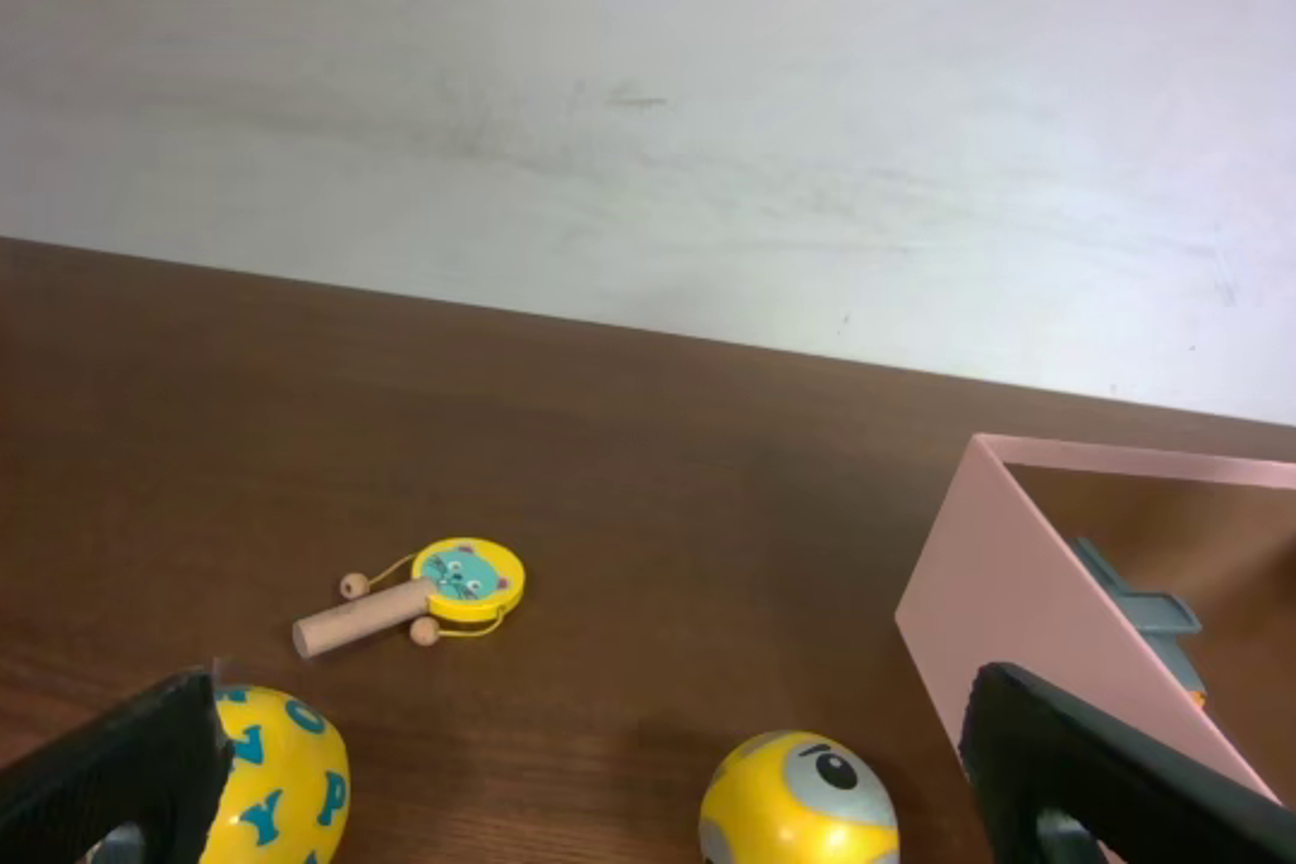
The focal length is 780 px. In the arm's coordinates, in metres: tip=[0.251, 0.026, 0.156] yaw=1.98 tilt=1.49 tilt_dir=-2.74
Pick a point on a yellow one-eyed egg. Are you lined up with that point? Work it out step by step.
Yellow one-eyed egg: pixel (795, 805)
Where the gripper would land if lowered vertically: below the image
Offset right in the image ~ 0.069 m
Offset up in the image ~ 0.068 m
Image right, in the arm's axes = (cos(yaw), sin(yaw)) = (cos(1.98), sin(1.98)) = (-0.398, 0.917)
Image up, in the arm's axes = (-sin(yaw), cos(yaw)) = (-0.917, -0.398)
Move = offset right * image right + offset up * image up = 0.069 * (-0.398, 0.917) + 0.068 * (-0.917, -0.398) = (-0.090, 0.036) m
Target = tip + move = (0.251, 0.026) + (-0.090, 0.036) = (0.161, 0.062) m
Distance to move = sqrt((-0.090)**2 + 0.036**2) = 0.097 m
Lined up (within 0.02 m)? 0.097 >= 0.02, so no
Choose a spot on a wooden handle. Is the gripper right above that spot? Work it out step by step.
Wooden handle: pixel (356, 620)
Where the gripper would land if lowered vertically: below the image
Offset right in the image ~ -0.078 m
Offset up in the image ~ 0.161 m
Image right, in the arm's axes = (cos(yaw), sin(yaw)) = (cos(1.98), sin(1.98)) = (-0.398, 0.917)
Image up, in the arm's axes = (-sin(yaw), cos(yaw)) = (-0.917, -0.398)
Move = offset right * image right + offset up * image up = -0.078 * (-0.398, 0.917) + 0.161 * (-0.917, -0.398) = (-0.117, -0.136) m
Target = tip + move = (0.251, 0.026) + (-0.117, -0.136) = (0.134, -0.110) m
Distance to move = sqrt((-0.117)**2 + (-0.136)**2) = 0.179 m
Lined up (within 0.02 m)? 0.179 >= 0.02, so no
